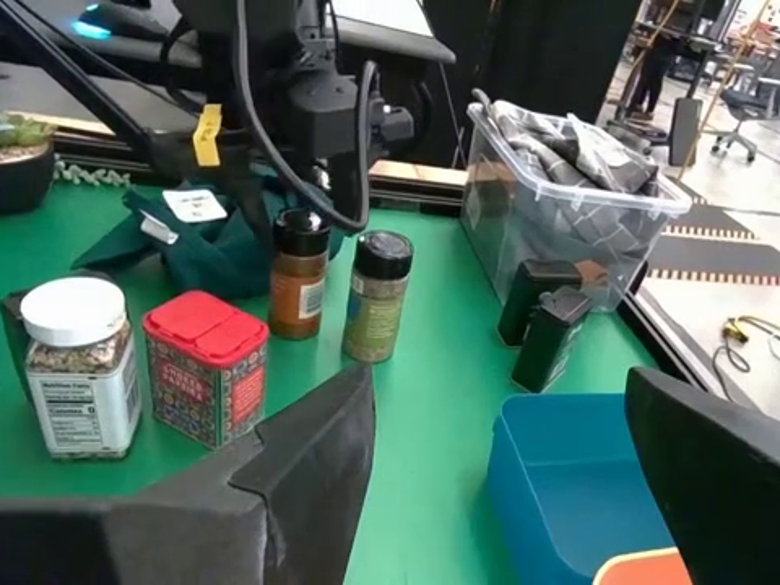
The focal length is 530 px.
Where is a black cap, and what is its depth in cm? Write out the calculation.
Pixel: (381, 249)
Endpoints: (356, 255), (411, 255)
Size in pixels = 411 − 356 = 55 px
Actual size ≈ 4.2 cm
Distance from the camera = focal length × actual size / size in pixels = 530 × 4.2 / 55 = 40.5 cm
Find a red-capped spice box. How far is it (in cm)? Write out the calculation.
Pixel: (205, 338)
Endpoints: (205, 293), (205, 444)
Size in pixels = 444 − 293 = 151 px
Actual size ≈ 9.8 cm
Distance from the camera = focal length × actual size / size in pixels = 530 × 9.8 / 151 = 34.4 cm
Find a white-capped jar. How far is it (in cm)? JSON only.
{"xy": [82, 374], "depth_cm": 27.9}
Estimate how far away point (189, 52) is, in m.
0.88
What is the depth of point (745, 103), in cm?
498.6
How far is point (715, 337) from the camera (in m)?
2.38
